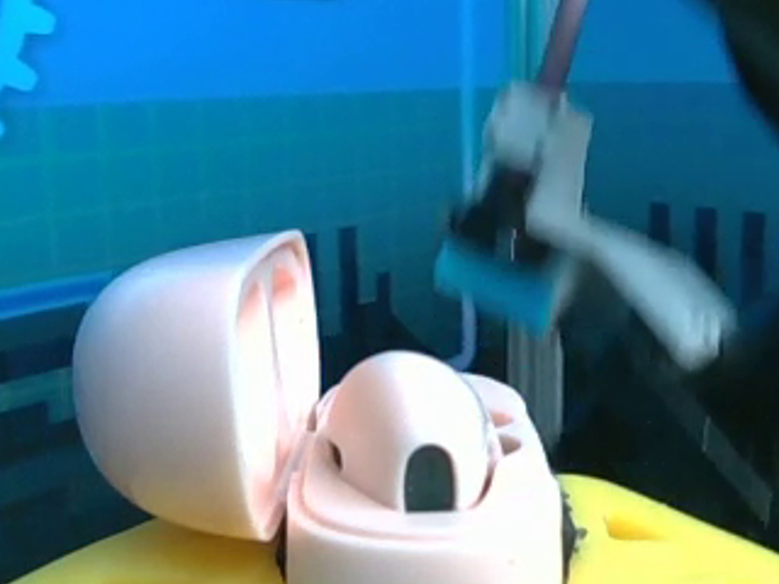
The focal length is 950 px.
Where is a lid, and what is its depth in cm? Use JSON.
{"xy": [195, 354], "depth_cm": 6.7}
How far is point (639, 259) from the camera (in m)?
0.215
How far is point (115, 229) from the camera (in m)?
0.613
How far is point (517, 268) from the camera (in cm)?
22.1
